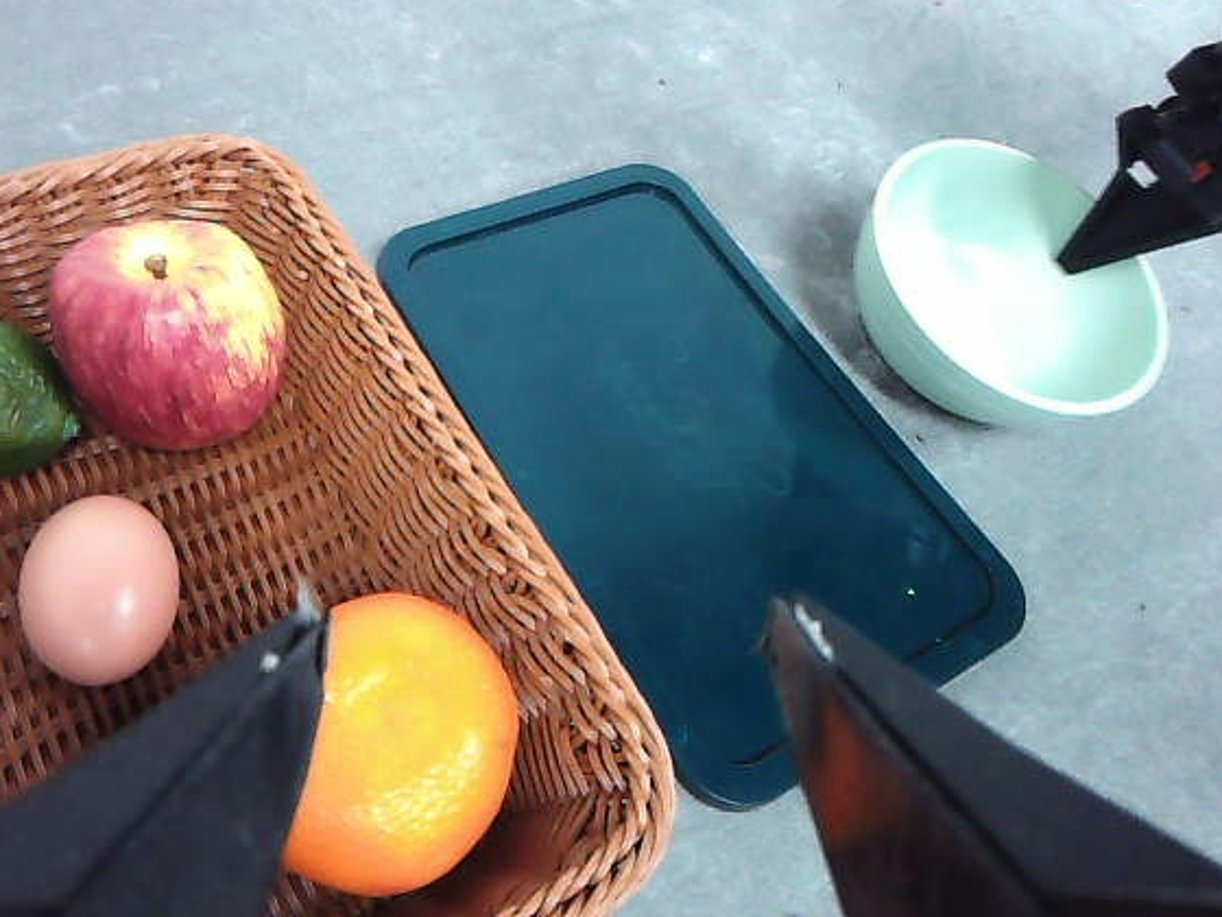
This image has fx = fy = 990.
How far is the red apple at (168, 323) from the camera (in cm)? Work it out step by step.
Real size ≈ 7.6 cm
Opposite edges: (168, 221), (168, 448)
Size in the image = 448 - 221 = 227 px
Distance = focal length × real size / size in the image = 990 × 7.6 / 227 = 33.1 cm
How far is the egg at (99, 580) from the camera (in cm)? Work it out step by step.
Real size ≈ 5.6 cm
Opposite edges: (99, 496), (99, 686)
Size in the image = 686 - 496 = 190 px
Distance = focal length × real size / size in the image = 990 × 5.6 / 190 = 29.2 cm
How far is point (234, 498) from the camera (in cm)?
35.1
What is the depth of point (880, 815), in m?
0.10
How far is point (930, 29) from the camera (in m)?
0.63
